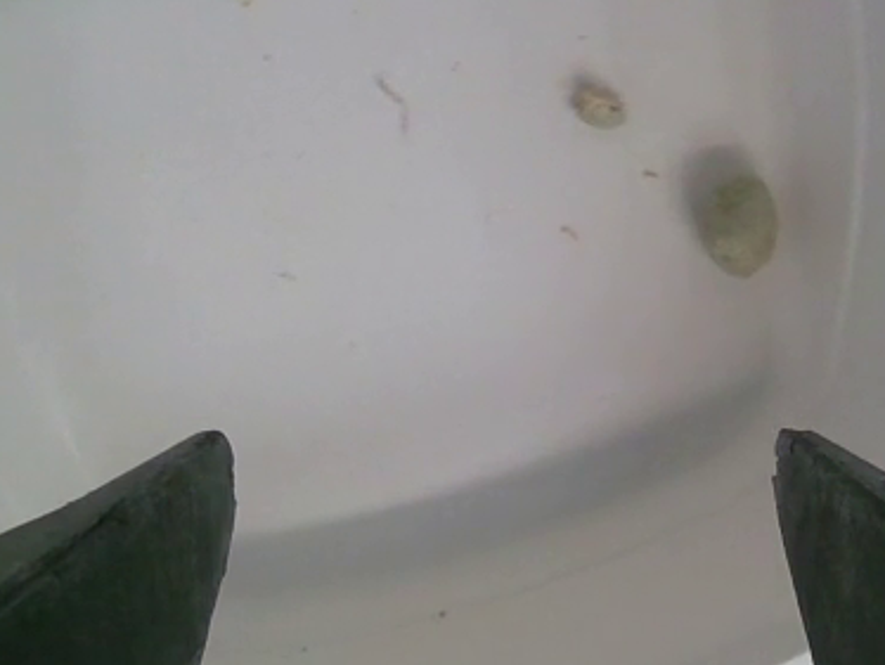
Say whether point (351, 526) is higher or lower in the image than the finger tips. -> Lower
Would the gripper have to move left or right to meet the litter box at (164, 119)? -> Left
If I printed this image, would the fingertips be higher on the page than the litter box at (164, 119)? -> No
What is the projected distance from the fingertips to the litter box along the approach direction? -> 5.1 in
